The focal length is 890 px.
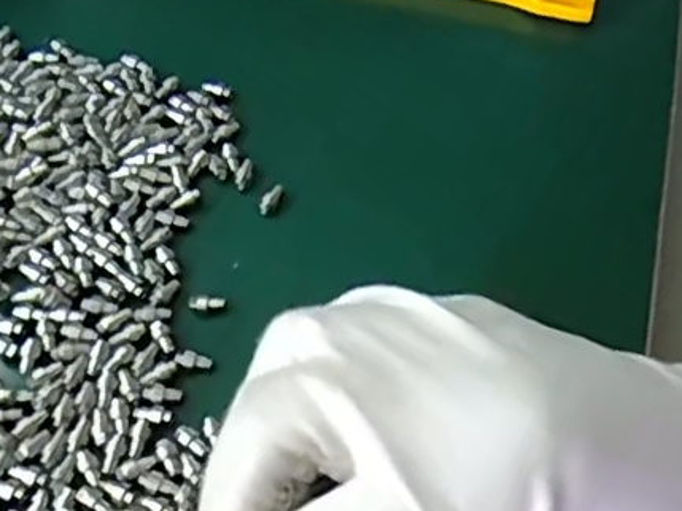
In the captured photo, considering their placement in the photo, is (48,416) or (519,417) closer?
(519,417)

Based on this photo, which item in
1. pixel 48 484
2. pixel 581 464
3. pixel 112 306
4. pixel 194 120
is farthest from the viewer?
pixel 194 120

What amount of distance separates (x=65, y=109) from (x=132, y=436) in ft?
0.385

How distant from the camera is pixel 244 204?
0.906 ft

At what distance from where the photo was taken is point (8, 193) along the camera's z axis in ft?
0.897

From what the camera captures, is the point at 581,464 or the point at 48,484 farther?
the point at 48,484

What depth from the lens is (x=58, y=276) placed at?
25.8 centimetres

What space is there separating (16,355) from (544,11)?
0.211 m

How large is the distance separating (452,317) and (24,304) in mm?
134

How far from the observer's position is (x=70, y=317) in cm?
24.9

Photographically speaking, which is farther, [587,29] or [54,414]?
[587,29]

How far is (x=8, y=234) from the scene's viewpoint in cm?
26.5

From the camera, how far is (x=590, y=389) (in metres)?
0.163

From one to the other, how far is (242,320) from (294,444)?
0.330 feet

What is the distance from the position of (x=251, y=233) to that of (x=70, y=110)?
0.075m

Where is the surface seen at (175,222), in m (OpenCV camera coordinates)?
(-0.049, -0.010, 0.268)

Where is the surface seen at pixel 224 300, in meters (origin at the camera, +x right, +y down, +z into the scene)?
(-0.033, 0.013, 0.254)

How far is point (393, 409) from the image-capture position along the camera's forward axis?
154mm

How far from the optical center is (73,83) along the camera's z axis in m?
0.300

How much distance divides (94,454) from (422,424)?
10.8cm

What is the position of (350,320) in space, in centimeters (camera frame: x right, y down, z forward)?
(0.2, 1.3, 17.5)

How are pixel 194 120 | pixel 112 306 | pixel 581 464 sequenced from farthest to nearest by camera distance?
pixel 194 120 > pixel 112 306 > pixel 581 464

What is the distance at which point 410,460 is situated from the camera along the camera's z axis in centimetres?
14.8
